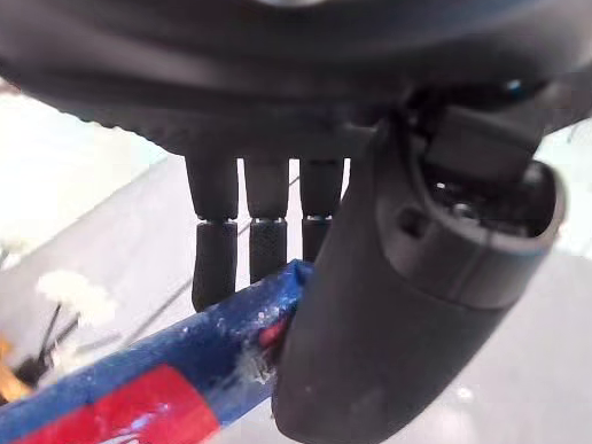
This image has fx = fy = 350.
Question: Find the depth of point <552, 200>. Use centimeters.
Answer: Roughly 5.3 centimeters.

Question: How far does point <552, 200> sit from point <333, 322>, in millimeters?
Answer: Roughly 43 millimeters.

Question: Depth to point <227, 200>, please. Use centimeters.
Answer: Roughly 14.4 centimeters.

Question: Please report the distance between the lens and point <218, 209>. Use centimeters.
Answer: Roughly 14.4 centimeters.

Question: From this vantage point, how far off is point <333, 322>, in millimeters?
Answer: Roughly 65 millimeters.

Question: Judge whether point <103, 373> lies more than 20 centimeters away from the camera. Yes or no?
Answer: No.

